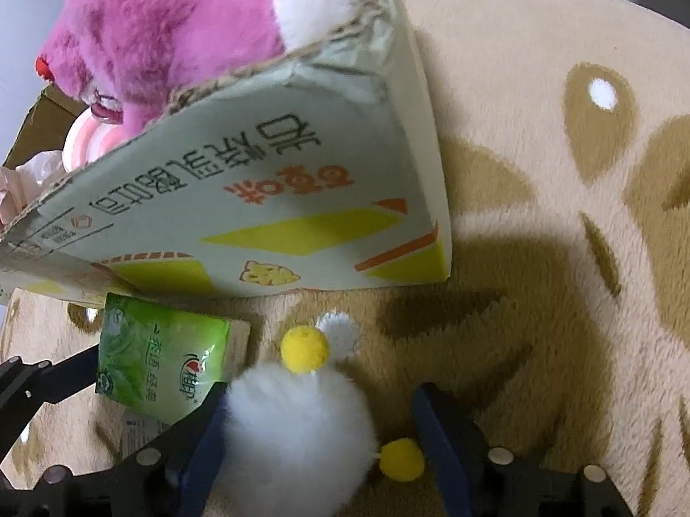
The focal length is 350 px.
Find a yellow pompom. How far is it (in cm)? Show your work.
Position in the image: (305, 346)
Endpoints: (280, 349), (328, 349)
Size in the image = 328 - 280 = 48 px
Actual size ≈ 1.6 cm
Distance = focal length · actual size / size in the image = 350 · 1.6 / 48 = 11.7 cm
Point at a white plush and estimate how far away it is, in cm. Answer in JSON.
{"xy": [299, 437], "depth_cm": 10.1}
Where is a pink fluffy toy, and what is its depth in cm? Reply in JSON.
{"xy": [163, 27], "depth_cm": 3.8}
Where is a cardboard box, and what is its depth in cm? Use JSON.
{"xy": [296, 171], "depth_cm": 5.9}
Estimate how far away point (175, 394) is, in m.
0.129
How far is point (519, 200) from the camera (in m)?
0.121
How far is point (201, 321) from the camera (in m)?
0.133
